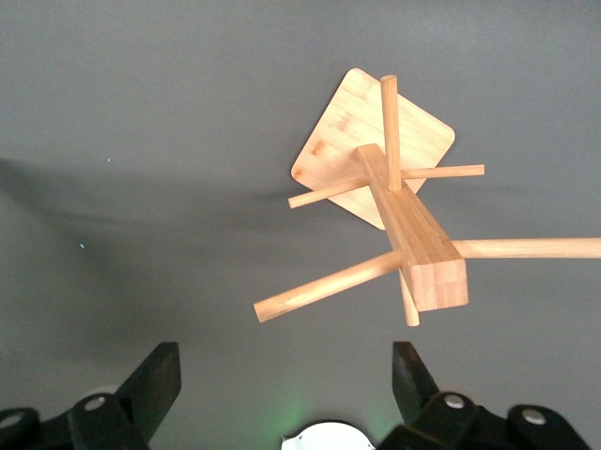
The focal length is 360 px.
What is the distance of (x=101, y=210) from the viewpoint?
539 millimetres

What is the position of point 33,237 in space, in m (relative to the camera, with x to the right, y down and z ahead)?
(-0.421, 0.018, 0.562)

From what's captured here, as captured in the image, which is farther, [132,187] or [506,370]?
[506,370]

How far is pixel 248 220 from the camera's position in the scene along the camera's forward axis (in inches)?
20.87

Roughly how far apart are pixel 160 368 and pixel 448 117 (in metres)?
0.452

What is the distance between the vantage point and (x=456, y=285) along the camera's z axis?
6.69 inches

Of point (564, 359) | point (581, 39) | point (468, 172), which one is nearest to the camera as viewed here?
point (468, 172)

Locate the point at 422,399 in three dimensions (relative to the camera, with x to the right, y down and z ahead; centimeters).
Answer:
(3.8, 5.5, 11.5)

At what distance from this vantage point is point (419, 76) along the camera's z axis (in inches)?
17.70

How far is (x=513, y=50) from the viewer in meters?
0.434

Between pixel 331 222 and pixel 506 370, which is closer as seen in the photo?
pixel 331 222

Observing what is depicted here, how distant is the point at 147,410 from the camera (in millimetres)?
121

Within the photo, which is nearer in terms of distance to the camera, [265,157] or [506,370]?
[265,157]

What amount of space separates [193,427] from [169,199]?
44.4 centimetres

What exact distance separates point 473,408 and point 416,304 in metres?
0.073

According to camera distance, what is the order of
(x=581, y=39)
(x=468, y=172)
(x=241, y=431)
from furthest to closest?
(x=241, y=431)
(x=581, y=39)
(x=468, y=172)

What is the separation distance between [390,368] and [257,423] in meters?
0.268

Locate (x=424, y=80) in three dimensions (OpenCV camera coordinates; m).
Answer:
(0.152, -0.183, 0.450)

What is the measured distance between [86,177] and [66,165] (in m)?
0.033

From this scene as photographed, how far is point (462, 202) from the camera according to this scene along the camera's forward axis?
50.3 centimetres

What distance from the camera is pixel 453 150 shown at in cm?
47.8

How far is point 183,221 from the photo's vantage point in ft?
1.761

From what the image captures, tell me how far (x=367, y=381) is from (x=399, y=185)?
18.01 inches
